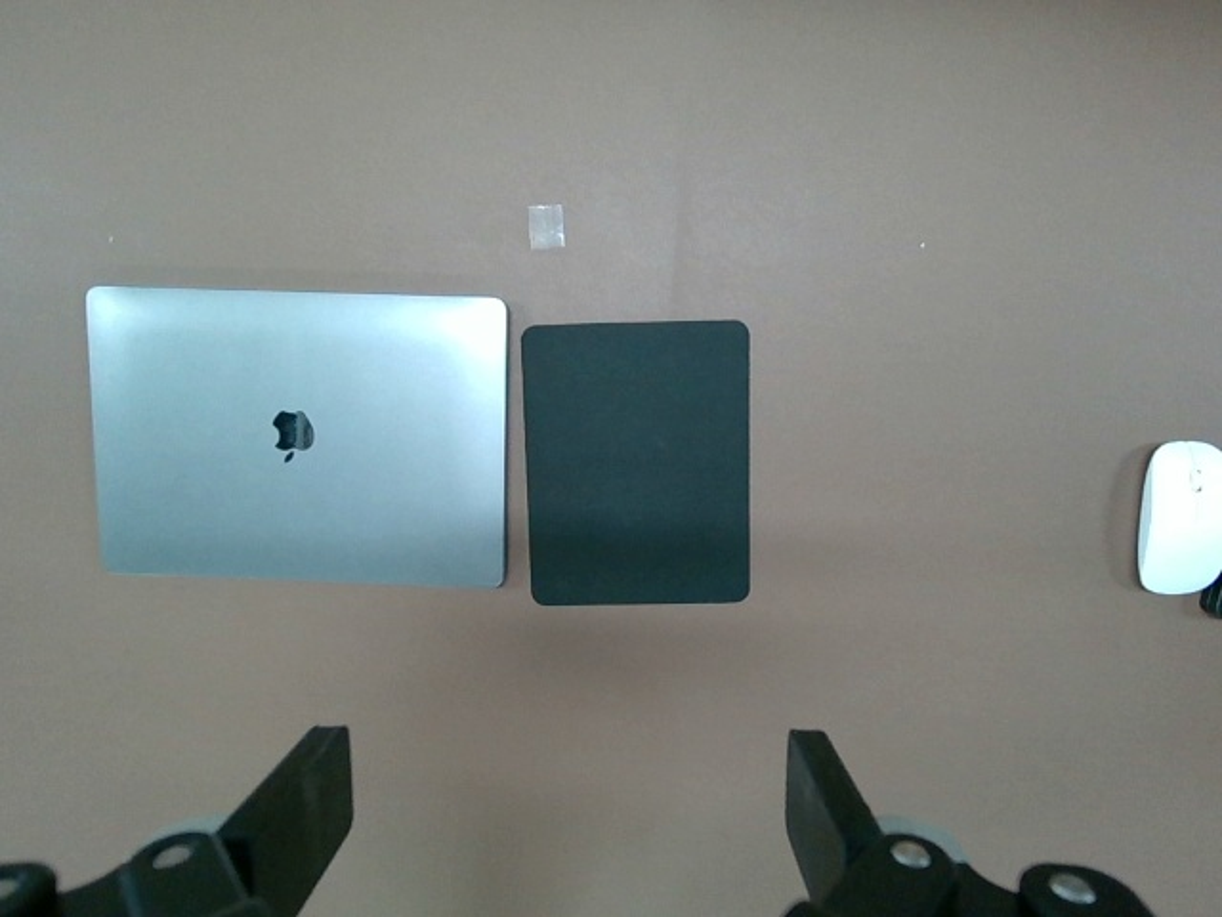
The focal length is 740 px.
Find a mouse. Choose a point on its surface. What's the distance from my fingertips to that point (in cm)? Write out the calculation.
Where the fingertips would meet: pixel (570, 746), depth ≈ 16.4 cm
Mouse: pixel (1180, 518), depth ≈ 51.9 cm
Ahead = object depth - fingertip depth = 51.9 - 16.4 = 35.5 cm
Right of the fingertips ≈ 41.0 cm
Down from the fingertips ≈ -2.6 cm
Total distance = √(ahead² + right² + down²) = √(35.5² + 41.0² + (-2.6)²) = 54.3 cm
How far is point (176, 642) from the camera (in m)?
0.567
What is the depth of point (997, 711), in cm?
56.1
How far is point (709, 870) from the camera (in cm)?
58.3
